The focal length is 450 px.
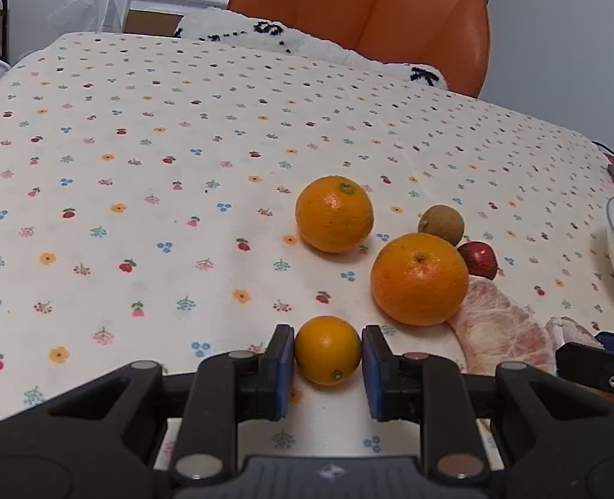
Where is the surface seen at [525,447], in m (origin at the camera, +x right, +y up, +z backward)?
(0.040, -0.038, -0.070)

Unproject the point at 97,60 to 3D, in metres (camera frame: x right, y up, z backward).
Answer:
(-0.185, 0.162, -0.335)

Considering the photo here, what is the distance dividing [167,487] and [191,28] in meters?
0.76

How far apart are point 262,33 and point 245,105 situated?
41.5cm

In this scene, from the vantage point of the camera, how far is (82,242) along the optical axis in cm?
18.6

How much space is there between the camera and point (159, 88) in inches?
12.52

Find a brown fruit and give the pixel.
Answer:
(441, 224)

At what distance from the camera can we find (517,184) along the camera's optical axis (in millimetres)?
352

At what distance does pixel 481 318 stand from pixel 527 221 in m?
0.15

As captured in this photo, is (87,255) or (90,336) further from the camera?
(87,255)

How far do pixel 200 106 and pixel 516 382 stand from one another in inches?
11.32

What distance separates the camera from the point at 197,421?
0.08 meters

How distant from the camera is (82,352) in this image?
0.484 feet

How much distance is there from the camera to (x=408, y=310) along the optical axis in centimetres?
18.3

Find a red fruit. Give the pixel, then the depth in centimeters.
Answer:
[479, 260], 21.7 centimeters

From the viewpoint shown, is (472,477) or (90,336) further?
(90,336)

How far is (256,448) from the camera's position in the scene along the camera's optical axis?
0.457ft

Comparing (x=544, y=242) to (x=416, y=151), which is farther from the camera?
(x=416, y=151)

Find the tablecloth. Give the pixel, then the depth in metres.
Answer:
(96, 202), 0.207 metres

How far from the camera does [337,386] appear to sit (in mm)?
167
